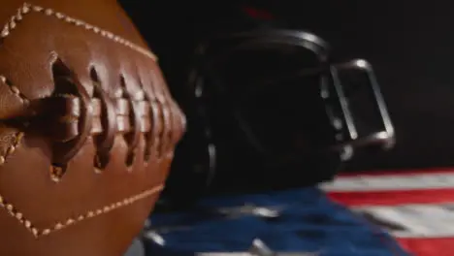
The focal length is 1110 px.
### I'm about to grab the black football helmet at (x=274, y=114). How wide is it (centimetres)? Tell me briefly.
Around 26 cm across.

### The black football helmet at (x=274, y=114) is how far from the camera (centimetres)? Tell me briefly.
Maybe 142 cm.

